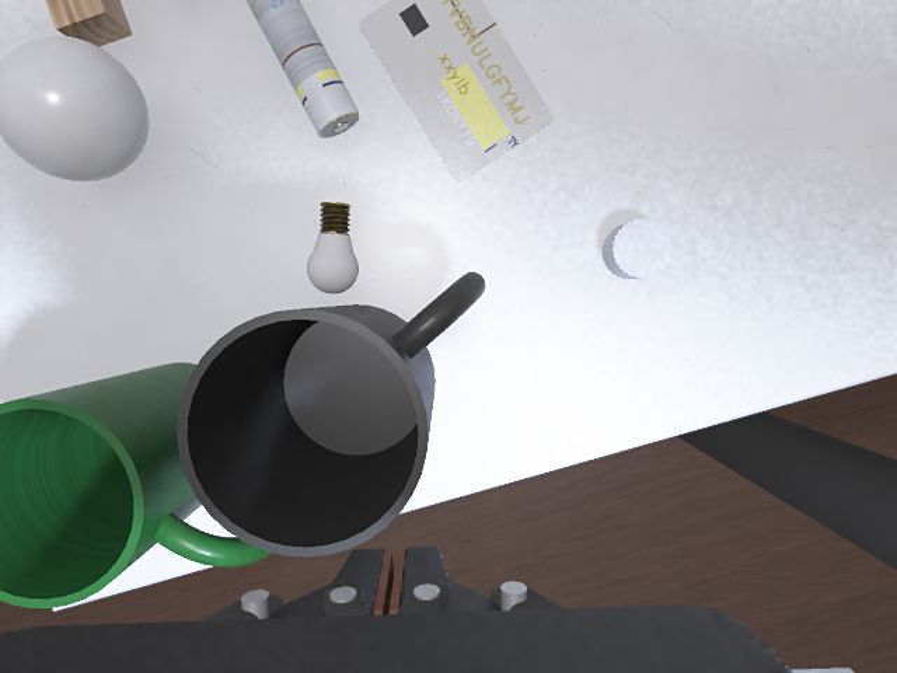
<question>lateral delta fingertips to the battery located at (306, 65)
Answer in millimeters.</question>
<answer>47 millimeters left, roughly.</answer>
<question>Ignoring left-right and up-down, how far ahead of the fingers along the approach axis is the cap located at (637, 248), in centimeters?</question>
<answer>Approx. 13.8 centimeters.</answer>
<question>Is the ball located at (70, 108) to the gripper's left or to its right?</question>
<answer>Pretty sure it's left.</answer>
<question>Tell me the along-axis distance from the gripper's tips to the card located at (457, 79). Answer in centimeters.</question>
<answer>Estimated 15.8 centimeters.</answer>
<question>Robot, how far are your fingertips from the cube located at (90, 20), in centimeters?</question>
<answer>Roughly 26.8 centimeters.</answer>
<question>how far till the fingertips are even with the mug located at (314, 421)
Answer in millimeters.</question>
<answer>Close to 154 millimeters.</answer>
